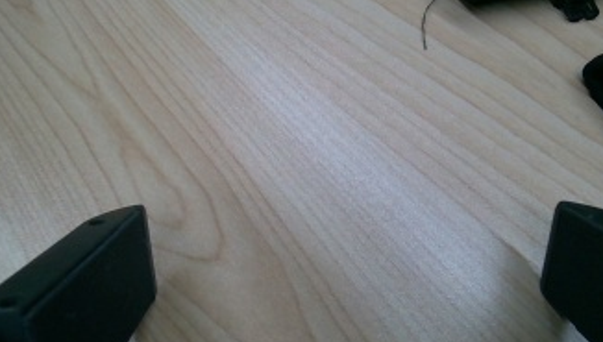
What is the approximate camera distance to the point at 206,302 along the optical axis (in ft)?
0.307

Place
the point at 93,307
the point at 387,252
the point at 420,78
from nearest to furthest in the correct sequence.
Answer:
the point at 93,307 → the point at 387,252 → the point at 420,78

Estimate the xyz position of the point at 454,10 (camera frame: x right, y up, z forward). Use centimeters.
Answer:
(5.3, 5.6, 14.1)

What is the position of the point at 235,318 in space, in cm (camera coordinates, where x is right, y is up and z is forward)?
(-1.5, -3.4, 9.1)

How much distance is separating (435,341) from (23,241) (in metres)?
0.104

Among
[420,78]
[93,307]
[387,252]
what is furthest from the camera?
[420,78]

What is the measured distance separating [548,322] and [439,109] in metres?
0.063

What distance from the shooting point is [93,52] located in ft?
0.441

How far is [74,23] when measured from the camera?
14.2 centimetres

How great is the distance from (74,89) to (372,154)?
0.307 feet

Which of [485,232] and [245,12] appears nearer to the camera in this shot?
[485,232]

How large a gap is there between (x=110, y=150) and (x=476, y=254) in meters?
0.102

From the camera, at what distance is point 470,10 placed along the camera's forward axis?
141 millimetres

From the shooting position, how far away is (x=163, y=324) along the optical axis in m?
0.091

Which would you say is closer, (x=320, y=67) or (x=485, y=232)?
(x=485, y=232)

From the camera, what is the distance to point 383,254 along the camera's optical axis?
0.098 m

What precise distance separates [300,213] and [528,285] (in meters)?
0.058

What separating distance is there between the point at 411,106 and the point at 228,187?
0.194 feet

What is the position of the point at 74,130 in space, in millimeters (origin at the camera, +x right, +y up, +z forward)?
(-66, 12, 119)

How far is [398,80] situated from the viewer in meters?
0.126

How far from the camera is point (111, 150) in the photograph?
115mm

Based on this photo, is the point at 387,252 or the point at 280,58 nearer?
the point at 387,252

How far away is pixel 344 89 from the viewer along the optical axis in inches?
4.91
